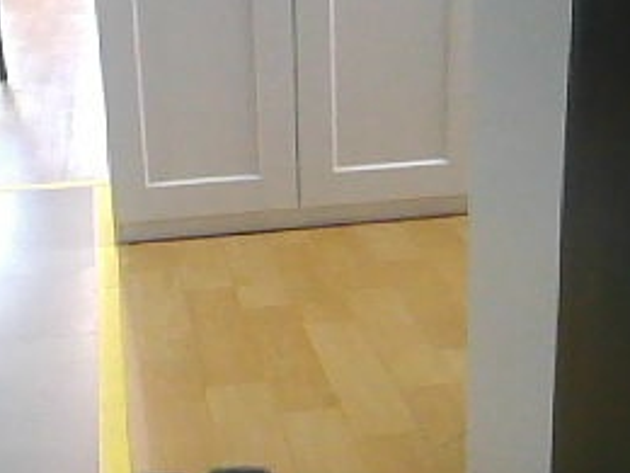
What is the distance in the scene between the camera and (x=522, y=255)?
142.3 centimetres

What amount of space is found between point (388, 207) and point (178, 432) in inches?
38.44

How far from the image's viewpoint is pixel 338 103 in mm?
2643

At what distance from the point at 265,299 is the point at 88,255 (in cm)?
46.2

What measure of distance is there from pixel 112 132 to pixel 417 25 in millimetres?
703

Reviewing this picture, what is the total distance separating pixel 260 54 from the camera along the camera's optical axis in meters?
2.58

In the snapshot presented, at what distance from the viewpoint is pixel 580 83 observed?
1138 millimetres

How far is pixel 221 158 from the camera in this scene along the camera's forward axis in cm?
264.8

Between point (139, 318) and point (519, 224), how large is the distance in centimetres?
107.0

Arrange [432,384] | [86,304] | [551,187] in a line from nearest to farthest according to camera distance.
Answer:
[551,187] < [432,384] < [86,304]

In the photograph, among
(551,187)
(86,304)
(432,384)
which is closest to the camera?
(551,187)

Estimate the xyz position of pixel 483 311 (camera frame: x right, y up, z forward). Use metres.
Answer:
(0.218, -0.100, 1.586)

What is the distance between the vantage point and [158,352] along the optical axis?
2.17 m

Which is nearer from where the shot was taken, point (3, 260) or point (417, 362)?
point (417, 362)

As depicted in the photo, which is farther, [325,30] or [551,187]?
[325,30]

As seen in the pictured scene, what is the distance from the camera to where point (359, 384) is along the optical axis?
203.8 centimetres

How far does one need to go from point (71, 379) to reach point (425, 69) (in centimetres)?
108.4

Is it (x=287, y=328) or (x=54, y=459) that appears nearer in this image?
(x=54, y=459)

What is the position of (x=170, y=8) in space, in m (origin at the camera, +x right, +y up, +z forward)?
(-0.306, 0.482, 2.520)

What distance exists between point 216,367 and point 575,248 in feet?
3.45

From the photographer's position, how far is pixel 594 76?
110.2 centimetres

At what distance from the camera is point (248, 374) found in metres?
2.09

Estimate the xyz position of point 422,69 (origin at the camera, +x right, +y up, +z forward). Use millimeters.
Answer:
(233, 363, 2651)
